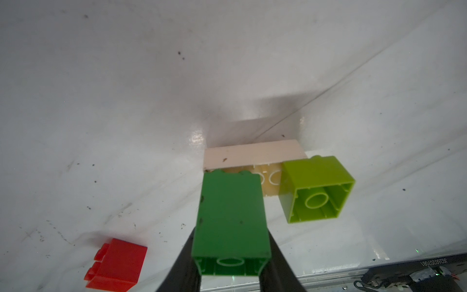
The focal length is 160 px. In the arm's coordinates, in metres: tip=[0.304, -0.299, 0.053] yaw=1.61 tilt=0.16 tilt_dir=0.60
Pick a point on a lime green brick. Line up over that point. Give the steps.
Lime green brick: pixel (317, 183)
Going straight down, the gripper lands at: (226, 176)
Error right in the image ≈ 0.042 m
Error up in the image ≈ 0.034 m, ignoring height (the point only appears below the landing spot because of the viewpoint)
Image right, in the arm's axes = (cos(yaw), sin(yaw)) = (cos(1.61), sin(1.61)) = (-0.039, 0.999)
Image up, in the arm's axes = (-sin(yaw), cos(yaw)) = (-0.999, -0.039)
Move = error right * image right + error up * image up = 0.042 * (-0.039, 0.999) + 0.034 * (-0.999, -0.039) = (-0.036, 0.041) m
Goal = tip + move = (0.304, -0.299) + (-0.036, 0.041) = (0.268, -0.258) m
Length of the move = sqrt((-0.036)^2 + 0.041^2) = 0.055 m
Already lined up (within 0.02 m)? 0.055 >= 0.02, so no
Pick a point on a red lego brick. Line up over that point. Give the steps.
Red lego brick: pixel (114, 272)
Going straight down, the gripper lands at: (226, 176)
Error right in the image ≈ -0.113 m
Error up in the image ≈ -0.090 m
Image right, in the arm's axes = (cos(yaw), sin(yaw)) = (cos(1.61), sin(1.61)) = (-0.039, 0.999)
Image up, in the arm's axes = (-sin(yaw), cos(yaw)) = (-0.999, -0.039)
Move = error right * image right + error up * image up = -0.113 * (-0.039, 0.999) + (-0.090) * (-0.999, -0.039) = (0.094, -0.109) m
Goal = tip + move = (0.304, -0.299) + (0.094, -0.109) = (0.398, -0.408) m
Length of the move = sqrt(0.094^2 + (-0.109)^2) = 0.144 m
Already lined up (within 0.02 m)? 0.144 >= 0.02, so no
